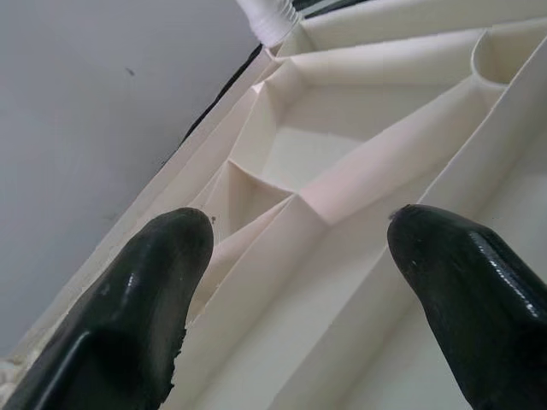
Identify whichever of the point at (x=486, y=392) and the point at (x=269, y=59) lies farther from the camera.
The point at (x=269, y=59), by depth.

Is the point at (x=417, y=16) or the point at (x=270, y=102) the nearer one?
The point at (x=417, y=16) is in front.

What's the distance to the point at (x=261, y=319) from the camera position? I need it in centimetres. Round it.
About 17 centimetres from the camera.

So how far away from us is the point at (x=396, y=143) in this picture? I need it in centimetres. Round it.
Maybe 16 centimetres.

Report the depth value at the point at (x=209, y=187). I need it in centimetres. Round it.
It's 26 centimetres away.

